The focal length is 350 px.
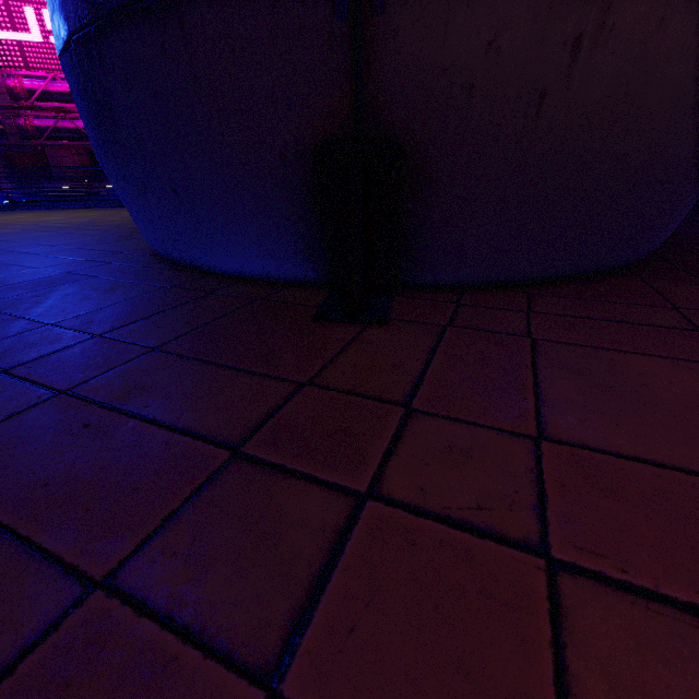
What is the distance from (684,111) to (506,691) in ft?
10.5

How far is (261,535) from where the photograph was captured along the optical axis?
2.78ft

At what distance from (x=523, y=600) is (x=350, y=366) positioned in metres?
1.06

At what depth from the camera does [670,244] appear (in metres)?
4.46

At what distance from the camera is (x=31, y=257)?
4.00 meters

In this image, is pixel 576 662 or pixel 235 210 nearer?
pixel 576 662

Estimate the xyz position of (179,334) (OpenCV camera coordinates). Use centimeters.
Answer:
(-95, -8, 196)

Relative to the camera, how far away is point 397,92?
6.27ft

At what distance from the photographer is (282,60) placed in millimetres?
1929

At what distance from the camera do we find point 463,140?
6.61 feet

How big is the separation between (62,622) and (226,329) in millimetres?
1496

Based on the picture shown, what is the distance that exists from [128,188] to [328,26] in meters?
2.33

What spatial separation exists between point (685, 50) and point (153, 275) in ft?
13.2

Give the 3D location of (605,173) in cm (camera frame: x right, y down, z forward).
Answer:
(166, -114, 227)

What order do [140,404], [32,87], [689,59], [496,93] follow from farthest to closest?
[32,87] → [689,59] → [496,93] → [140,404]

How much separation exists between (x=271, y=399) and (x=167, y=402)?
0.40 m

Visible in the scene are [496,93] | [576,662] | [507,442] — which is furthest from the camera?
[496,93]

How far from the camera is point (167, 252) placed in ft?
11.6

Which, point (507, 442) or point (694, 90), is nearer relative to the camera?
point (507, 442)

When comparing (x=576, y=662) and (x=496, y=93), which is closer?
(x=576, y=662)

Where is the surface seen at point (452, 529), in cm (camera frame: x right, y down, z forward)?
(25, 44, 86)

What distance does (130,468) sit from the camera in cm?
105

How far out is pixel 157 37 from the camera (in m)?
2.10
